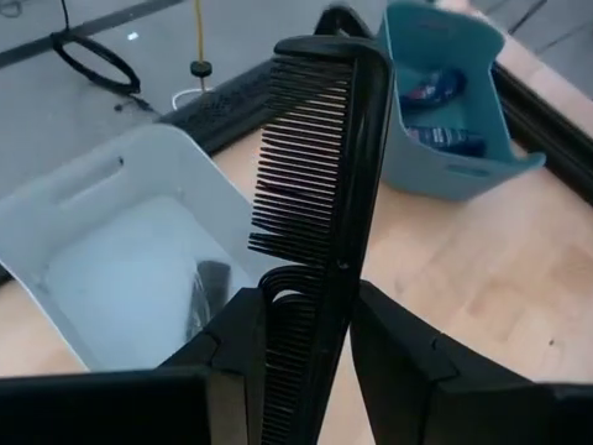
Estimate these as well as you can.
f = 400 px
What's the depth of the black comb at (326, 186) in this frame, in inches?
3.9 inches

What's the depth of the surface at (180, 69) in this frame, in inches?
58.8 inches

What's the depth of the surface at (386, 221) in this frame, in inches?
15.1 inches

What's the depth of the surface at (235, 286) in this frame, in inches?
12.4 inches

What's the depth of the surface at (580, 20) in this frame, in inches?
94.7 inches

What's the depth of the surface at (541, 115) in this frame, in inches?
19.2 inches

